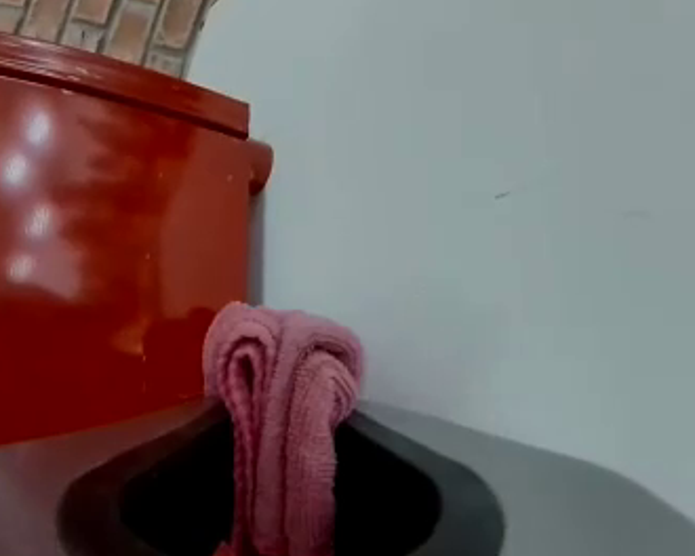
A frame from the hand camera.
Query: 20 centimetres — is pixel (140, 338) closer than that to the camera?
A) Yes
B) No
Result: A
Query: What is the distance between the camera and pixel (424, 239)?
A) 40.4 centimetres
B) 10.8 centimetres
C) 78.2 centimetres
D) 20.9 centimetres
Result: B
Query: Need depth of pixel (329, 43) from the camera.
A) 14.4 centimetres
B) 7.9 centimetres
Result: A
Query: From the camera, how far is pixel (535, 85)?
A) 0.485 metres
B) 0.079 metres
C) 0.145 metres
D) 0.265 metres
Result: B
